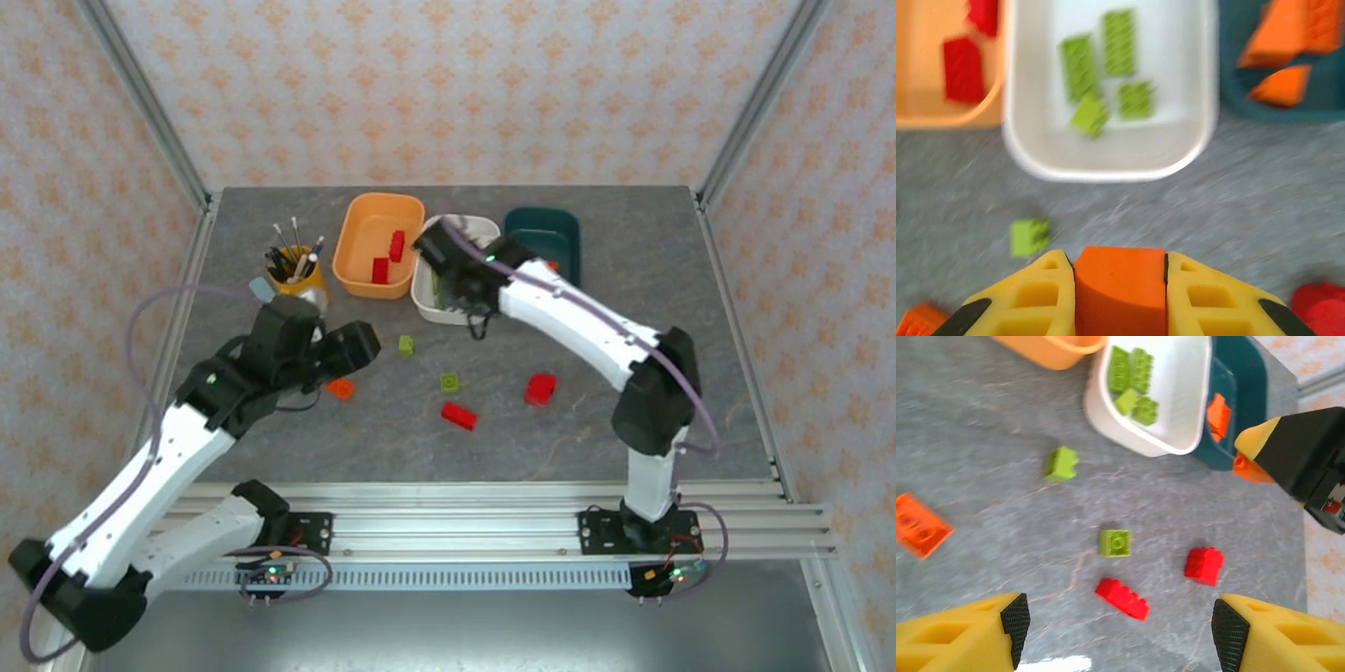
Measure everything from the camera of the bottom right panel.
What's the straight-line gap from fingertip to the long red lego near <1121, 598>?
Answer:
23.7cm
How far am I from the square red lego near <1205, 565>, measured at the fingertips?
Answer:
34.0cm
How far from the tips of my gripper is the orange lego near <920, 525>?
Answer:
21.1cm
